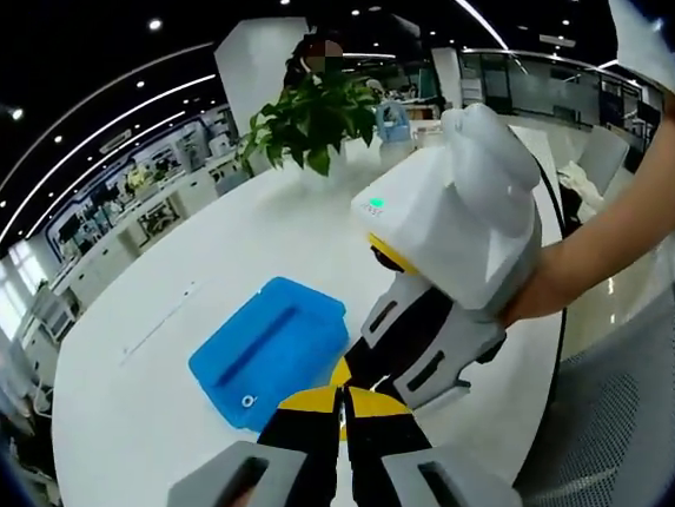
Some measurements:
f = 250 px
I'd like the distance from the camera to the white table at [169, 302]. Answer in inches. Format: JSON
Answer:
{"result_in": 17.8}
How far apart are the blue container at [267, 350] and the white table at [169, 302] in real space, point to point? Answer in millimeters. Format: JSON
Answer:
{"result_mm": 325}
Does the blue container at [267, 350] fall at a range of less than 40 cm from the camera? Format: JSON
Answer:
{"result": true}
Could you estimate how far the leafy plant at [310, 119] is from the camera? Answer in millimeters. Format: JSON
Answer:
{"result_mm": 509}
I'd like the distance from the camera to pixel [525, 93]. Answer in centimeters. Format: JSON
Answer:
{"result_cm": 320.4}
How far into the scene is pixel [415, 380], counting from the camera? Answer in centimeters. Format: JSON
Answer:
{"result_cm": 12.0}
